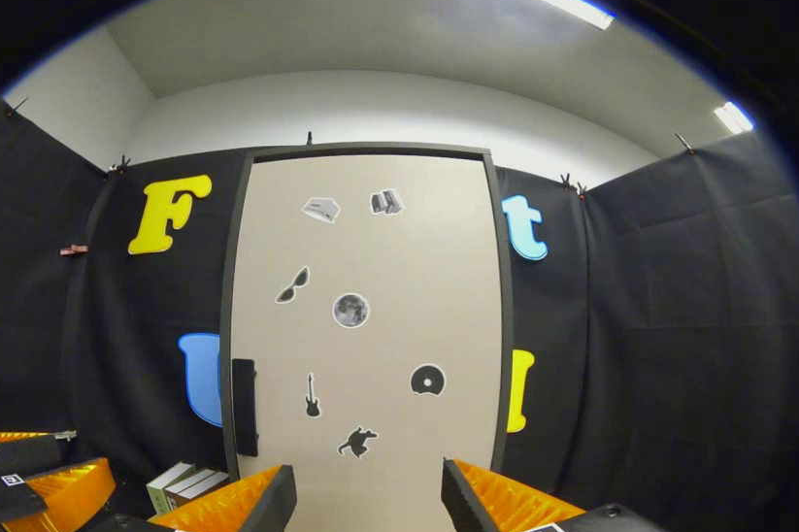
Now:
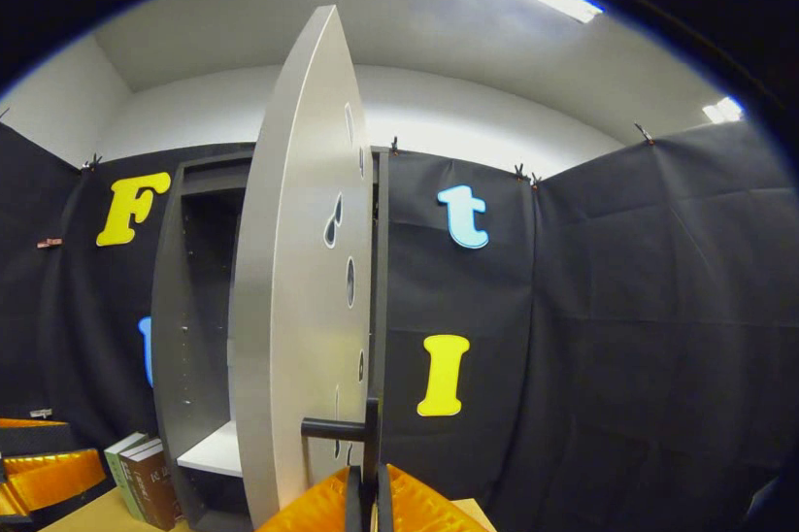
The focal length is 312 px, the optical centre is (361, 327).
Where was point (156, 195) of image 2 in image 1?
[196, 199]
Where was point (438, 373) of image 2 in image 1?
hidden
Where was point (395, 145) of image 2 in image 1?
hidden
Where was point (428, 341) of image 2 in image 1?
hidden
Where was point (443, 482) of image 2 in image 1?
hidden
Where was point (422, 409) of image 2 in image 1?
hidden
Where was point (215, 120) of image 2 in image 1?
[251, 128]
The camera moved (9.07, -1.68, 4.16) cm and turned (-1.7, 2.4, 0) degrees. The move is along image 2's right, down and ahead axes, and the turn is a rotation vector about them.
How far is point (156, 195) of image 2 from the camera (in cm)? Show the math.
Same point in image 1: (196, 199)
Lens distortion: too large to triangulate
Estimated depth ≈ 82.3 cm
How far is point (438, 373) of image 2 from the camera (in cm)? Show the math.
Same point in image 1: hidden, so can't triangulate
Estimated depth ≈ 95.7 cm
